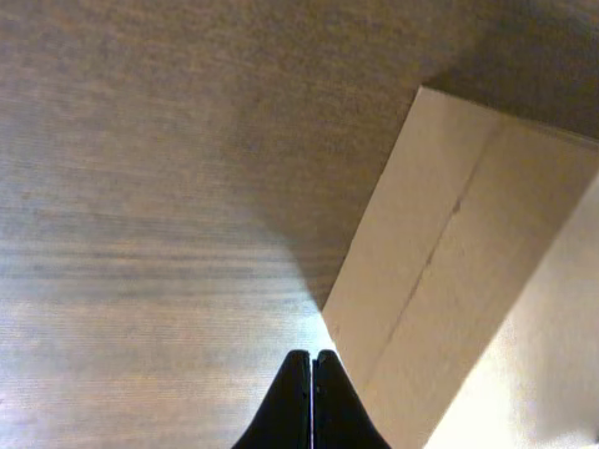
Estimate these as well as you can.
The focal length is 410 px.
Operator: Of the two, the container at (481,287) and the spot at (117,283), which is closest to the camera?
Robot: The container at (481,287).
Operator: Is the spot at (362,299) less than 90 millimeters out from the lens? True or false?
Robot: False.
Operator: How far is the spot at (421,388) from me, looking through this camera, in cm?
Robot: Approx. 13.9 centimeters.
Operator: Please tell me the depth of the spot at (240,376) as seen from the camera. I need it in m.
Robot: Approx. 0.241 meters.
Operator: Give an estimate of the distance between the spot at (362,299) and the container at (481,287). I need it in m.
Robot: Approx. 0.073 meters.
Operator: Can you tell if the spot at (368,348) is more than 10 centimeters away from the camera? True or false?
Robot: True.
